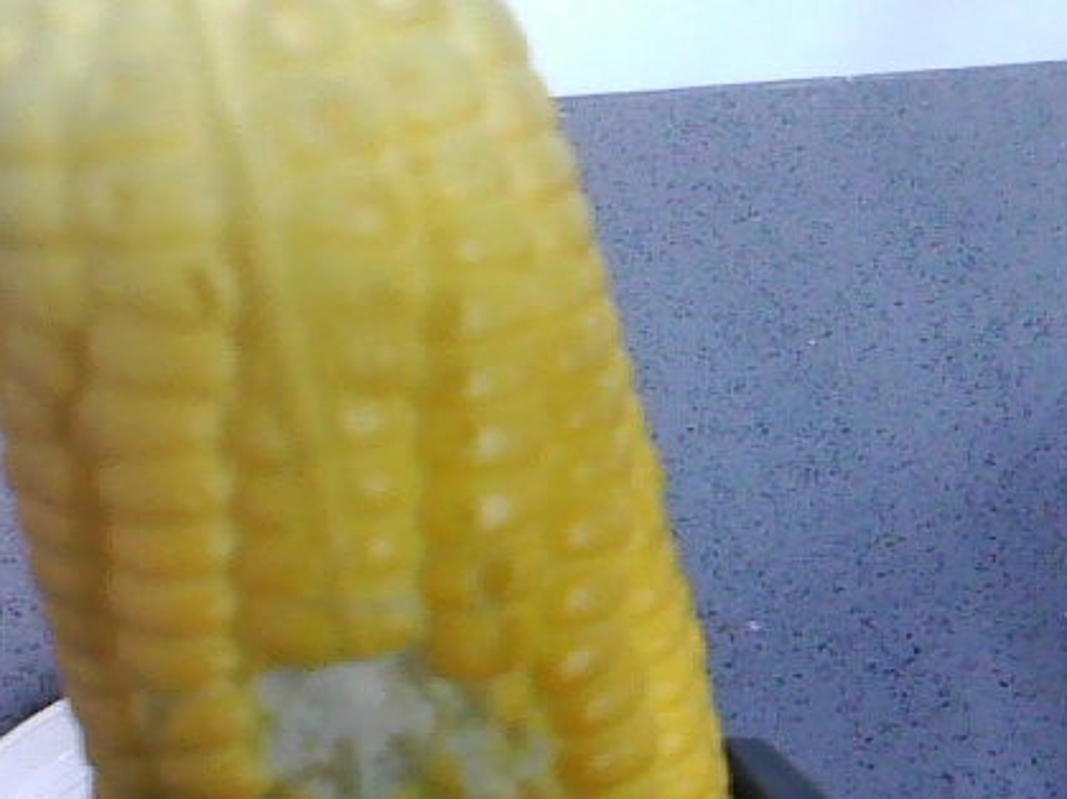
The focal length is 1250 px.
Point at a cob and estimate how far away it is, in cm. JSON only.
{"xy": [337, 474], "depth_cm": 7.9}
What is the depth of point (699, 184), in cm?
54.1
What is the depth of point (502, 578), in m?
0.083
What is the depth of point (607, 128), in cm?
55.5
